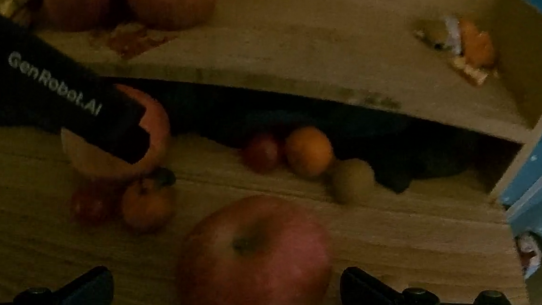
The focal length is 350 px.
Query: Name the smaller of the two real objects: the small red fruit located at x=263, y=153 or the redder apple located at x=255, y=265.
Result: The small red fruit
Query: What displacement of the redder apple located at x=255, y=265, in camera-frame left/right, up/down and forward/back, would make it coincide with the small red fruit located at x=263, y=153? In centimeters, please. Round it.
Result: Right 1 cm / up 5 cm / forward 9 cm
